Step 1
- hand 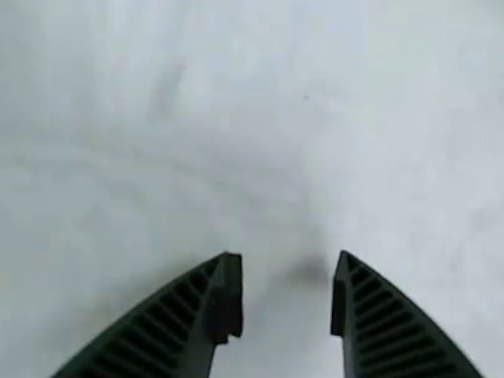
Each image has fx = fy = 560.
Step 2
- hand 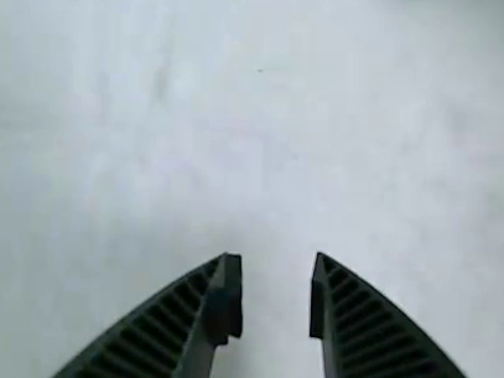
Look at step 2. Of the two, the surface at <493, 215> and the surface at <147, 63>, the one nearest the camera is the surface at <493, 215>.
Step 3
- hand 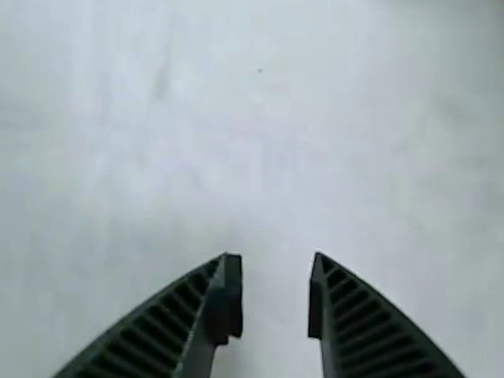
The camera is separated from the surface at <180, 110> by 18 cm.
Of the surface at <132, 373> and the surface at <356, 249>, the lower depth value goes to the surface at <132, 373>.
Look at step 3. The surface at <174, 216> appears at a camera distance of 17 cm.
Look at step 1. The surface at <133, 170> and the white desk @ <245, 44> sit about 4 cm from each other.
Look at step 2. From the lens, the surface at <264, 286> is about 16 cm away.
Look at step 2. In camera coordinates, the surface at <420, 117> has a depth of 17 cm.
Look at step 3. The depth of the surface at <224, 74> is 18 cm.
